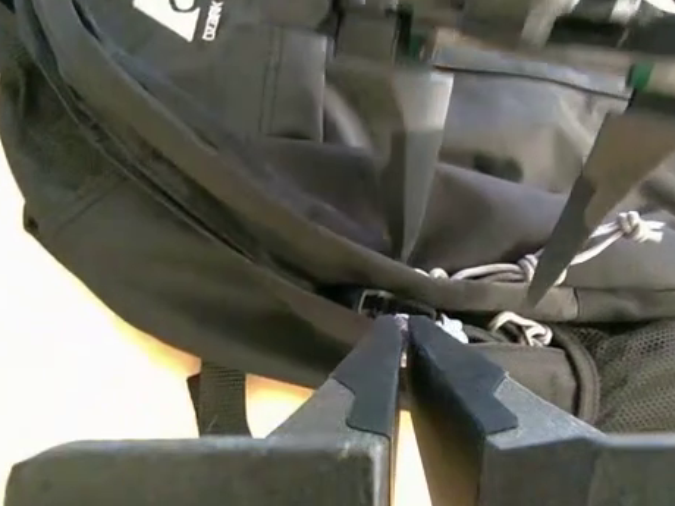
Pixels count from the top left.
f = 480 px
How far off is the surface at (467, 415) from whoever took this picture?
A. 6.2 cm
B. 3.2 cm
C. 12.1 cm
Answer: A
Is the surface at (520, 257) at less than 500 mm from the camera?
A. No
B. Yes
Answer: B
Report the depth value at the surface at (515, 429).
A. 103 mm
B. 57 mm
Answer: B
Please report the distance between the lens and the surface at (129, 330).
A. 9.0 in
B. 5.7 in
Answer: A
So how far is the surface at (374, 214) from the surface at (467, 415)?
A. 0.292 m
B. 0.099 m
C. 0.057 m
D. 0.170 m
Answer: D
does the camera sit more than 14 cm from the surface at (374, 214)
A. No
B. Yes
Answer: B
